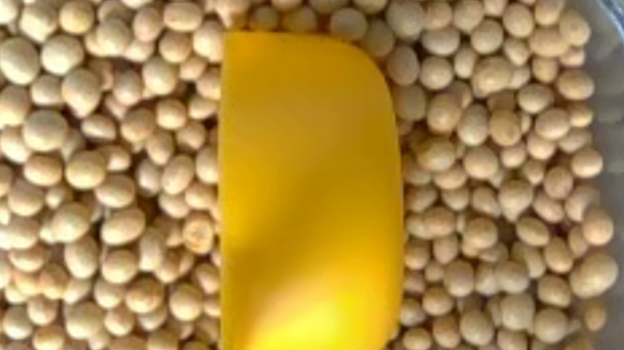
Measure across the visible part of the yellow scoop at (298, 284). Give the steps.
Physical size ≈ 3.2 cm
Edge pixels: (221, 284), (402, 284)
Size in pixels = 402 − 221 = 181 px
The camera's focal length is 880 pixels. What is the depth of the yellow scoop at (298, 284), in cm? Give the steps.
Depth = focal length × physical size / size in pixels = 880 × 3.2 / 181 = 15.6 cm
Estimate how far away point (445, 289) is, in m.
0.17
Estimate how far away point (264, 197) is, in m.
0.15
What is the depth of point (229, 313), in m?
0.15
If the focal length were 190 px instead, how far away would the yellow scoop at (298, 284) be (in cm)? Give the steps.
Depth = focal length × physical size / size in pixels = 190 × 3.2 / 181 = 3.4 cm
